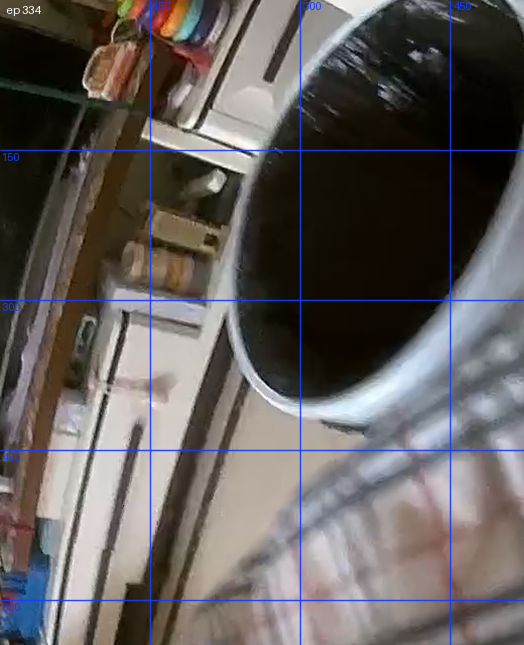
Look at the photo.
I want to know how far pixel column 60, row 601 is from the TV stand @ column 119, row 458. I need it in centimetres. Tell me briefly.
Approximately 45 cm.

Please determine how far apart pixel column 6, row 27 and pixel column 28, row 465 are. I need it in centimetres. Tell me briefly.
Somewhere around 98 cm.

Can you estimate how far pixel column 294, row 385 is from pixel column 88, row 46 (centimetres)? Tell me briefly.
Just about 133 cm.

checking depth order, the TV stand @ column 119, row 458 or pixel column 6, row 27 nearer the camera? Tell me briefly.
Pixel column 6, row 27.

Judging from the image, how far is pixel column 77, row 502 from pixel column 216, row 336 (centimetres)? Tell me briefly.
approx 52 cm

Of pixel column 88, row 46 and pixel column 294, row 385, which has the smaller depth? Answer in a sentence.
Pixel column 294, row 385 is nearer.

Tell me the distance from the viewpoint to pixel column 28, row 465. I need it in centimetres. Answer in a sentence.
The depth is 137 cm.

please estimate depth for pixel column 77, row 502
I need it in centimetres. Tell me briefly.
Maybe 141 cm.

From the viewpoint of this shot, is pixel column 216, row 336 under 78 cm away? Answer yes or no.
no

